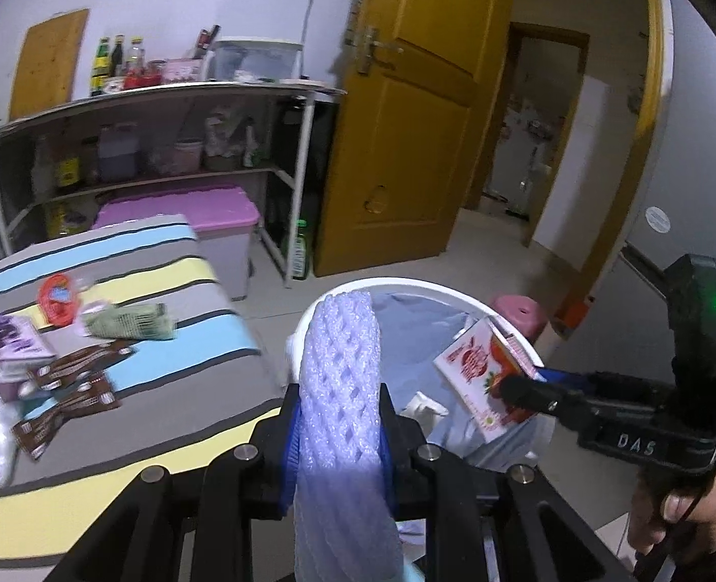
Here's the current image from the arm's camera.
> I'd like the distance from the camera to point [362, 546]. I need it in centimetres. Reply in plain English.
In this image, the depth of point [362, 546] is roughly 6.4cm.
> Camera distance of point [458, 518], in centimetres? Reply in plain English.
In this image, the depth of point [458, 518] is roughly 5.1cm.
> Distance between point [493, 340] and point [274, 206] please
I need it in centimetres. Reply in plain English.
distance from point [493, 340] to point [274, 206] is roughly 122.7cm
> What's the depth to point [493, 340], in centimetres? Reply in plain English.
The camera is separated from point [493, 340] by 17.6cm.
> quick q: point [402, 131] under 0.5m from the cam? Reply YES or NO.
NO.
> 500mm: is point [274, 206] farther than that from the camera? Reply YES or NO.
YES.
